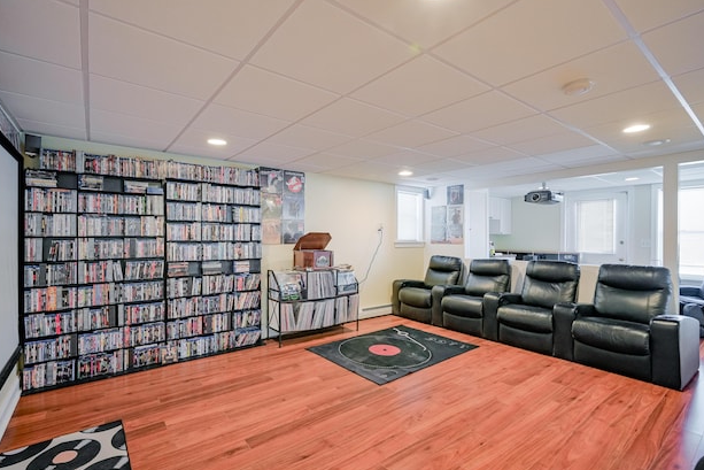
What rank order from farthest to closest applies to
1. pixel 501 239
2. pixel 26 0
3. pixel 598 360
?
1. pixel 501 239
2. pixel 598 360
3. pixel 26 0

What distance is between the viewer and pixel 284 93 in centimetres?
224

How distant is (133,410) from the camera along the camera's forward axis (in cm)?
264

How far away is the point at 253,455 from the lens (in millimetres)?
2098

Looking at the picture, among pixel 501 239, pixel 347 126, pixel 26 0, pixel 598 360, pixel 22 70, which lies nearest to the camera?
pixel 26 0

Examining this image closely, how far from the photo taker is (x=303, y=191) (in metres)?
4.79

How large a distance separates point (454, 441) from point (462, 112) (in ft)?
7.40

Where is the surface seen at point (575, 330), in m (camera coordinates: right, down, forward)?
(2.29, 0.98, 3.58)

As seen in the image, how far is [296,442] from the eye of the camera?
2230mm

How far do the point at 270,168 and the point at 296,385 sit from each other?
265cm

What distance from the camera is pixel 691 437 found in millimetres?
2273

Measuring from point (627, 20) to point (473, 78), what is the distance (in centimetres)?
72

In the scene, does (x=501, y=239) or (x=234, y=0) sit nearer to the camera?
(x=234, y=0)

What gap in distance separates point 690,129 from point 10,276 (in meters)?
5.53

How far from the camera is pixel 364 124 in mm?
2846

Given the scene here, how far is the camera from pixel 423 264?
6425 mm

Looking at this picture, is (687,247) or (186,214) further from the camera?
(687,247)

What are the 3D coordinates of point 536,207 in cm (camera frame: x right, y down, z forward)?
(392, -58, 741)

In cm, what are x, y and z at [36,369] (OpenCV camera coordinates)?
(-270, 115, 296)

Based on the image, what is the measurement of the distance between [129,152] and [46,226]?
1019mm

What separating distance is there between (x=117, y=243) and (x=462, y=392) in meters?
3.47

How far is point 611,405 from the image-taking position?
272 cm

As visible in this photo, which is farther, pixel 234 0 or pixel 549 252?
pixel 549 252
